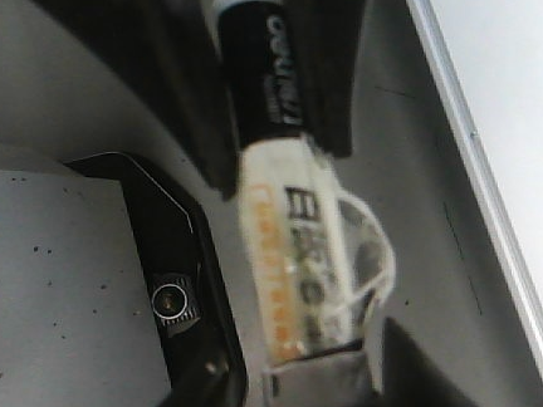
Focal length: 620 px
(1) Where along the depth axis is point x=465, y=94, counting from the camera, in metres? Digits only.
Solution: 0.399
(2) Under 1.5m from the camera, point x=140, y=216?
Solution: Yes.
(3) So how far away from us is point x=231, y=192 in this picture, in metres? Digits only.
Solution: 0.129
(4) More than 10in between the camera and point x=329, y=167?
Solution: No.
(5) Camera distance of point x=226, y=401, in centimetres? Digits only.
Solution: 9.1
